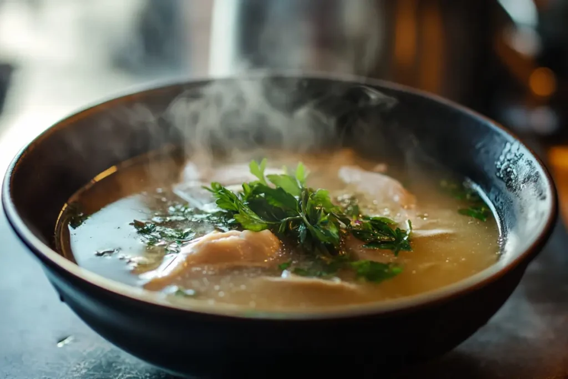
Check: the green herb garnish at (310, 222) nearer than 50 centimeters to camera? yes
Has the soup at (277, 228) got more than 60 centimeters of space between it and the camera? no
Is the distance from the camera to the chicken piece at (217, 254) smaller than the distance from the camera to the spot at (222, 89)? yes
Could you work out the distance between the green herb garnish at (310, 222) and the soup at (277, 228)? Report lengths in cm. 1.2
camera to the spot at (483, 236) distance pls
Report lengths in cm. 29.3
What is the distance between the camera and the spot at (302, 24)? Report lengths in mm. 416
